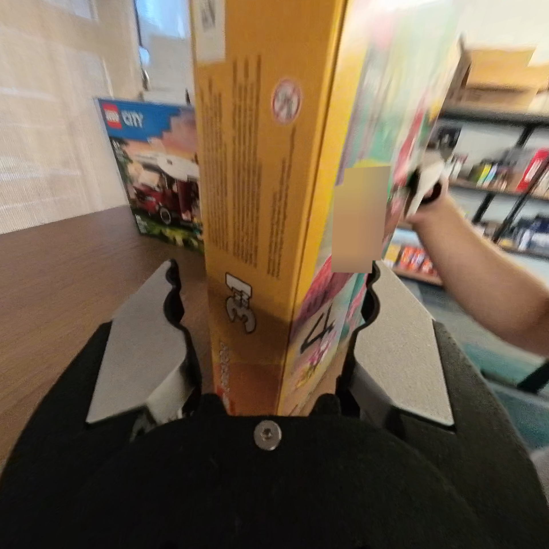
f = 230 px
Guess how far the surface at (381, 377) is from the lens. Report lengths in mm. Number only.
65
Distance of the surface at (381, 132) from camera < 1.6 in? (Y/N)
N.
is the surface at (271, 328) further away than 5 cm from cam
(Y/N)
Y.
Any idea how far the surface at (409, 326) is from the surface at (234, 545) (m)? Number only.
0.075
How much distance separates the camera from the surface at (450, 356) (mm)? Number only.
71
